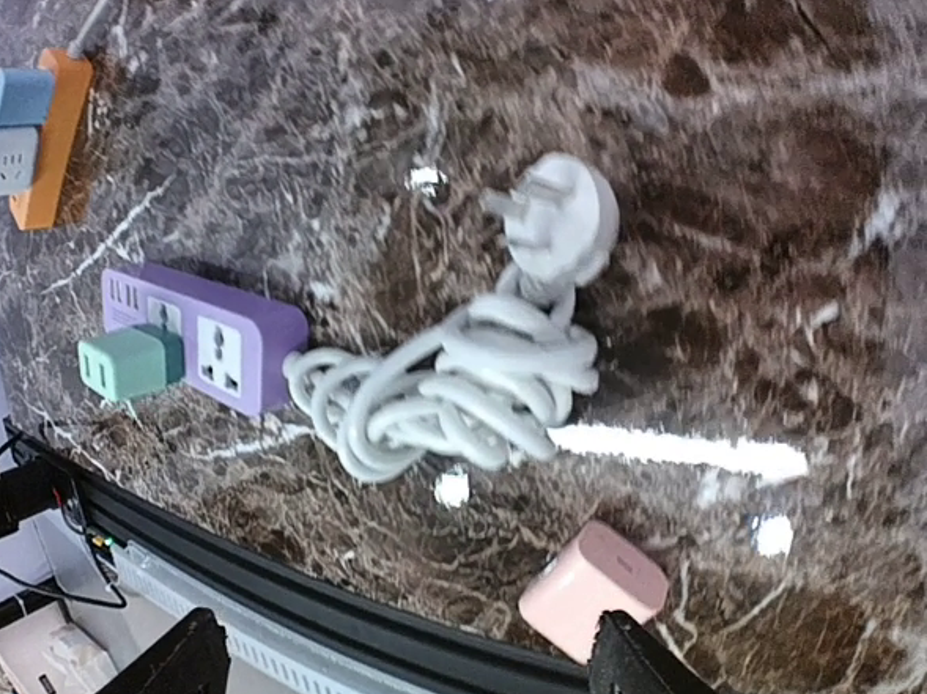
Prompt: Suppose a bug flipped the camera feed horizontally. Would the pink plug @ (600,573) then show up to the right or left of the purple power strip?
Response: Left.

Prompt: When listing objects in order starting from the image's left edge, does the pink plug @ (600,573) come before or after the gripper?
Response: After.

Prompt: Would swinging the camera left bring the purple power strip closer to the middle of the image?
Response: Yes.

